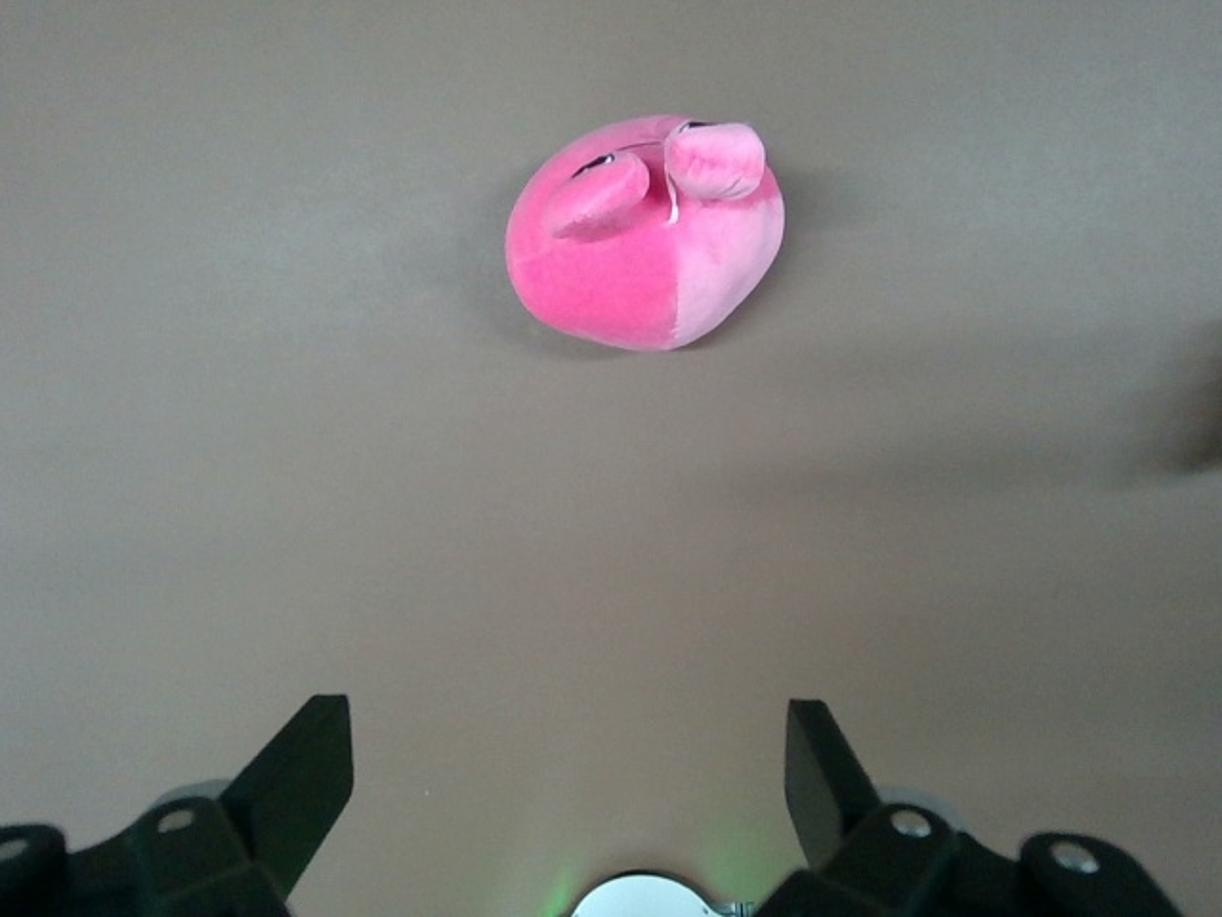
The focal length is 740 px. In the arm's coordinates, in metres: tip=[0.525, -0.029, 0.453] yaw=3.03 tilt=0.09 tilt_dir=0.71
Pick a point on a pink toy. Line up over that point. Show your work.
Pink toy: pixel (646, 228)
Spot straight below the gripper: (640, 456)
Offset right in the picture ≈ 0.012 m
Offset up in the picture ≈ 0.154 m
Picture right, in the arm's axes = (cos(yaw), sin(yaw)) = (cos(3.03), sin(3.03)) = (-0.994, 0.111)
Picture up, in the arm's axes = (-sin(yaw), cos(yaw)) = (-0.111, -0.994)
Move = offset right × picture right + offset up × picture up = 0.012 × (-0.994, 0.111) + 0.154 × (-0.111, -0.994) = (-0.029, -0.152) m
New position = tip + move = (0.525, -0.029) + (-0.029, -0.152) = (0.496, -0.181) m
Distance to move = √((-0.029)² + (-0.152)²) = 0.155 m
Lined up to begin with (within 0.02 m)? 0.155 ≥ 0.02, so no
